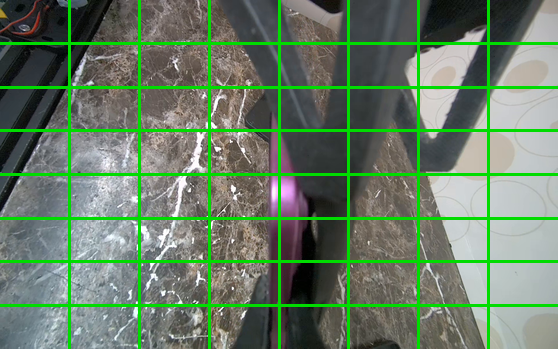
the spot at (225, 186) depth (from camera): 11.0 inches
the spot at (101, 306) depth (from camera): 7.4 inches
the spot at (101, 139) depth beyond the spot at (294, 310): 6.7 inches
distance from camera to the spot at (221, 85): 13.5 inches
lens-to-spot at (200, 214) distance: 10.0 inches
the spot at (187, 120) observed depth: 11.6 inches
